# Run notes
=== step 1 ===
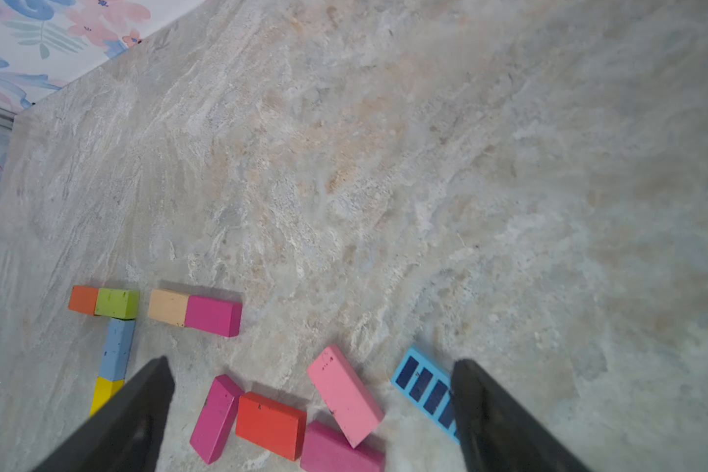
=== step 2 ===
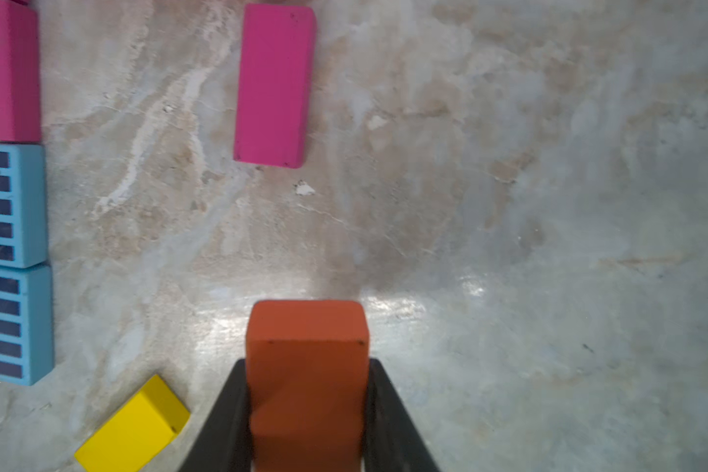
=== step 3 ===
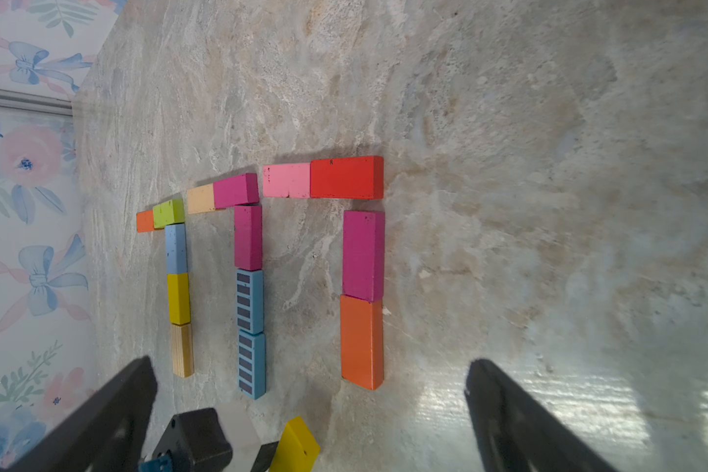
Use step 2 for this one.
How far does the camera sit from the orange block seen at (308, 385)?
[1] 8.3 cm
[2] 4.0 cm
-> [1]
